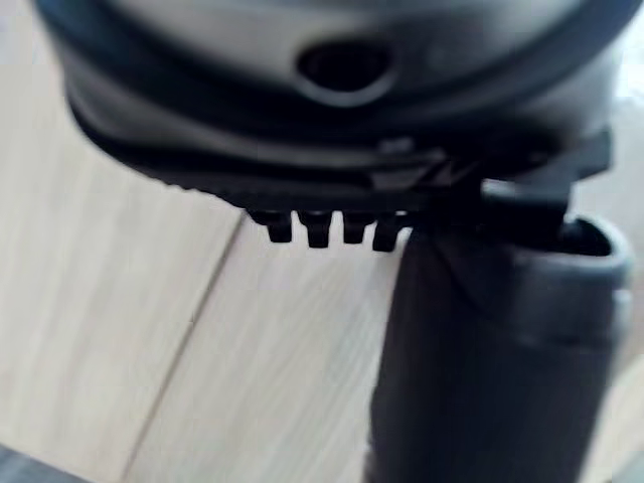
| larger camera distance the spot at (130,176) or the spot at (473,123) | the spot at (130,176) |
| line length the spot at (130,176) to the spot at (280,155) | 41.4 cm |
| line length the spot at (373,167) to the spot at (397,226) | 2.7 cm |
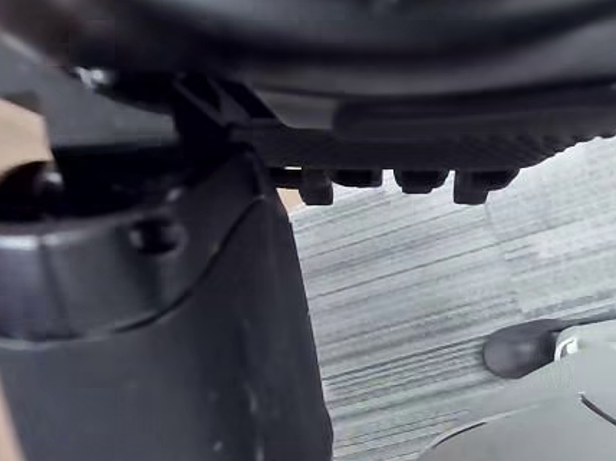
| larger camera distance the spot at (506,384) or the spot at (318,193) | the spot at (506,384) |
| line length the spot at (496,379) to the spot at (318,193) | 52.1 cm |
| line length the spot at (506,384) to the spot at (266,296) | 55.7 cm |
